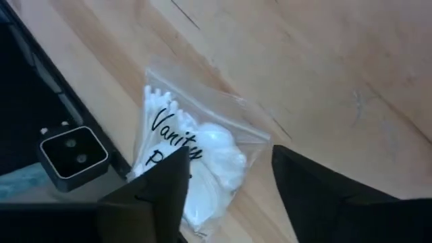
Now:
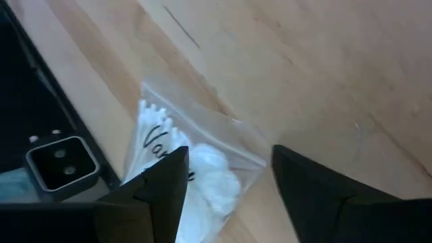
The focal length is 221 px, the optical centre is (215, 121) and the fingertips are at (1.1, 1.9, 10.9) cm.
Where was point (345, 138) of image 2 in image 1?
[344, 107]
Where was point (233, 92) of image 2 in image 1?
[235, 70]
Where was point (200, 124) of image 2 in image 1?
[205, 104]
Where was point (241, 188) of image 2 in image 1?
[247, 162]
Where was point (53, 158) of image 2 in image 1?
[65, 148]
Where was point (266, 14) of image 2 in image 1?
out of view
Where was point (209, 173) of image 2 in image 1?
[216, 150]
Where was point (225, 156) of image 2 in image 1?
[230, 133]
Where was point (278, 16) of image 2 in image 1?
out of view
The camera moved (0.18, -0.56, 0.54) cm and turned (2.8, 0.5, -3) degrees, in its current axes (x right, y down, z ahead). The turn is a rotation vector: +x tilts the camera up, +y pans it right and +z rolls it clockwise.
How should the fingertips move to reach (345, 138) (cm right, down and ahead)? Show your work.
In image 1: (344, 107)
Lens distortion: small
Without the rotation = (344, 107) rotated by (-2.8, -0.5, 3) degrees = (342, 125)
Shift in y = 125 - 138 = -13 px
Pixels from centre = 125 - 121 = 4 px
Depth = (focal length · move down - pixels from centre · move ahead) / shift = (221 · (-0.56) - 4 · 0.54) / (-13) = (-123.76 - 2.16) / (-13) = -125.92 / (-13) = 9.7 cm
Right of the camera = (x - centre x) · depth / focal length = (345 - 215) · 9.7 / 221 = 5.7 cm
Down from the camera = (y - centre y) · depth / focal length = (138 - 121) · 9.7 / 221 = 0.7 cm
Offset = (right, down, depth) - fingertips = (5.7, 0.7, 9.7) - (1.1, 1.9, 10.9) = (4.6, -1.2, -1.2) cm
Would the fingertips close on that exact spot? maybe
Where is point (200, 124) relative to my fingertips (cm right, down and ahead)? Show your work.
In image 1: (205, 104)
Lens distortion: small
Without the rotation = (205, 104) rotated by (-2.8, -0.5, 3) degrees = (204, 114)
Shift in y = 114 - 124 = -10 px
Pixels from centre = 114 - 121 = -7 px
Depth = (focal length · move down - pixels from centre · move ahead) / shift = (221 · (-0.56) - (-7) · 0.54) / (-10) = (-123.76 - (-3.78)) / (-10) = -119.98 / (-10) = 12.0 cm
Right of the camera = (x - centre x) · depth / focal length = (200 - 215) · 12.0 / 221 = -0.8 cm
Down from the camera = (y - centre y) · depth / focal length = (124 - 121) · 12.0 / 221 = 0.2 cm
Offset = (right, down, depth) - fingertips = (-0.8, 0.2, 12.0) - (1.1, 1.9, 10.9) = (-1.9, -1.7, 1.1) cm
Would the fingertips close on that exact spot? no
